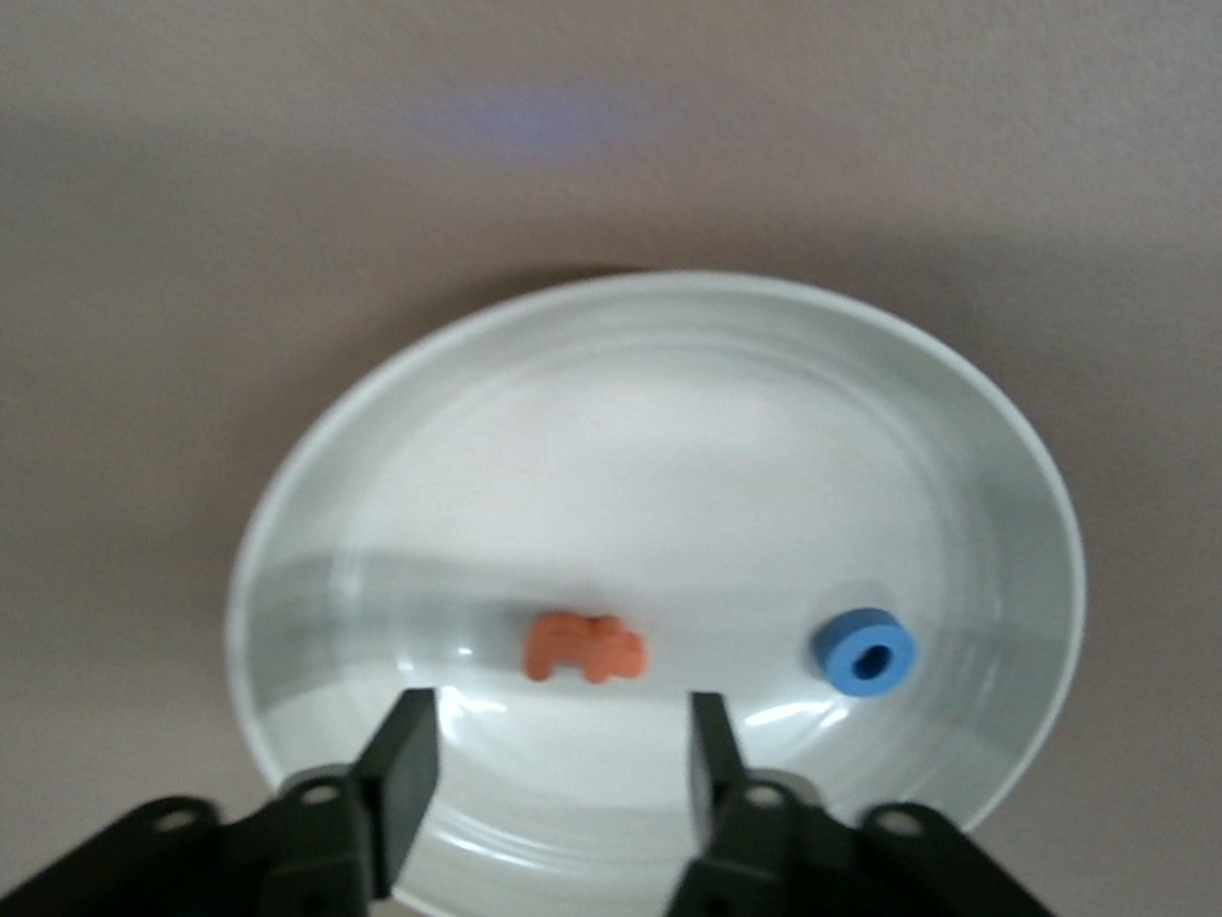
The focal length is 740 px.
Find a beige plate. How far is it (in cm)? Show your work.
Location: (648, 402)
Edge pixels: (235, 702), (1061, 478)
Size in pixels = √((1061 − 235)² + (702 − 478)²) = 856 px
Real size ≈ 18.8 cm
Depth = focal length × real size ÷ size in pixels = 740 × 18.8 ÷ 856 = 16.3 cm
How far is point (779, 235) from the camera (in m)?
0.156
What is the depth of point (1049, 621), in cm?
17.6
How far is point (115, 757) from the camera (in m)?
0.207
